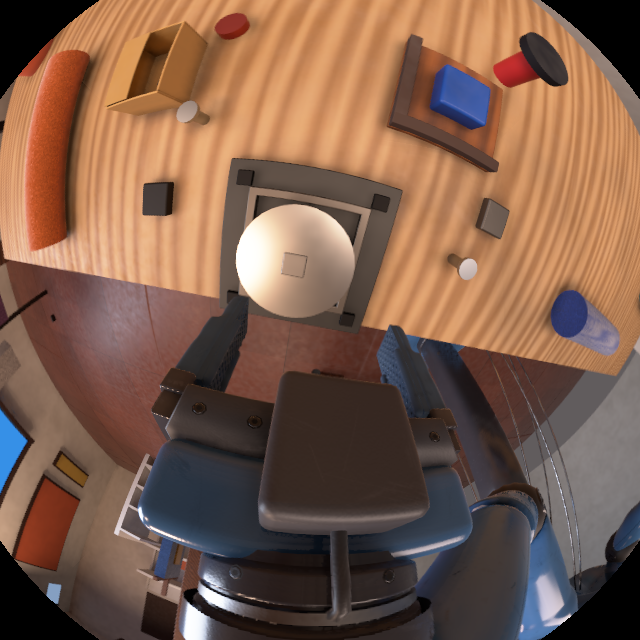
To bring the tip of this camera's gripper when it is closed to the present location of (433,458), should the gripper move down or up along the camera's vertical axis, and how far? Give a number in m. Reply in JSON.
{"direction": "down", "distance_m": 0.040}

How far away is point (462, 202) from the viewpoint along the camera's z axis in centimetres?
30.8

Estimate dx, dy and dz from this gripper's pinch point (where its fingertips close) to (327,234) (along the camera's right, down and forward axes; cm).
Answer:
(1.1, -10.6, 10.4)

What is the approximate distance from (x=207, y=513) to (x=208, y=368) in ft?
0.202

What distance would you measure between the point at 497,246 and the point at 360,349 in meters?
1.127

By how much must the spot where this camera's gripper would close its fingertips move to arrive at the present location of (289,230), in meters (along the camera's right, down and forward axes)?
(-0.034, -0.111, 0.102)

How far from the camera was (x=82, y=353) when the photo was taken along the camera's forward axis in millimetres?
1594

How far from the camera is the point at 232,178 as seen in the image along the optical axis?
0.288 m

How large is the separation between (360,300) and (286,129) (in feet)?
0.994

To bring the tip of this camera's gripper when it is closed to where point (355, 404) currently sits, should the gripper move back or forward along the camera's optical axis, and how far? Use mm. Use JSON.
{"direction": "back", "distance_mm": 109}

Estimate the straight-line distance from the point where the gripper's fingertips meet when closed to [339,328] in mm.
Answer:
263

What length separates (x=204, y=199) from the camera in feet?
1.043

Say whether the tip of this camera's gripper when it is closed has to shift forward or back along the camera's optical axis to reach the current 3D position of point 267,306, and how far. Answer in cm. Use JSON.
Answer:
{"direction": "forward", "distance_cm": 15.4}

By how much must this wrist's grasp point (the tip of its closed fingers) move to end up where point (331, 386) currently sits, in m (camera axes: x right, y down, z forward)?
(0.005, 0.010, -0.105)

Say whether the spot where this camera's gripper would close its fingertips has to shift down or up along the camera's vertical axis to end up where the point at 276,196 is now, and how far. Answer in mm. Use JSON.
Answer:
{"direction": "up", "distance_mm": 177}

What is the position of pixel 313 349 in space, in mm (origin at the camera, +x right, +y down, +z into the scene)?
(-40, 180, 1423)

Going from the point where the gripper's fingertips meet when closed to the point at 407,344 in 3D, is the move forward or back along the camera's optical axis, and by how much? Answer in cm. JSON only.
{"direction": "back", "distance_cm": 2.1}

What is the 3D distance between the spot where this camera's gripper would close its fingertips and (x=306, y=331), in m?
1.203

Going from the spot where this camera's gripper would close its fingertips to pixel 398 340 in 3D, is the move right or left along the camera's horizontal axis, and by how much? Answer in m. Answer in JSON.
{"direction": "right", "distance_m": 0.051}

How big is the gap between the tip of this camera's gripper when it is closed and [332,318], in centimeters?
25.1
